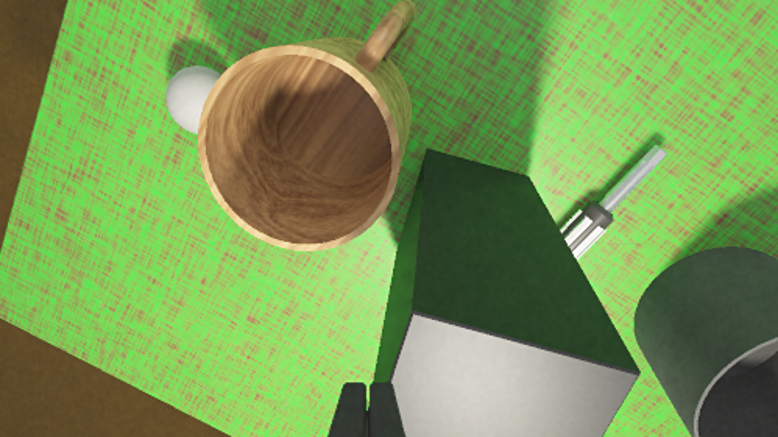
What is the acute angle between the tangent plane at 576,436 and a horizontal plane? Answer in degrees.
0
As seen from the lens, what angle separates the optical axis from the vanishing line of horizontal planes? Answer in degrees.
69
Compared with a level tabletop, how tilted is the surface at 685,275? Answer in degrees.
89
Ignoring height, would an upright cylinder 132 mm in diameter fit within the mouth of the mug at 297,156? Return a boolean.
false
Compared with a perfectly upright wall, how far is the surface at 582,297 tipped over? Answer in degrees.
0
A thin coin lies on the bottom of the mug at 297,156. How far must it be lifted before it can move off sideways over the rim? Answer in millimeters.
112
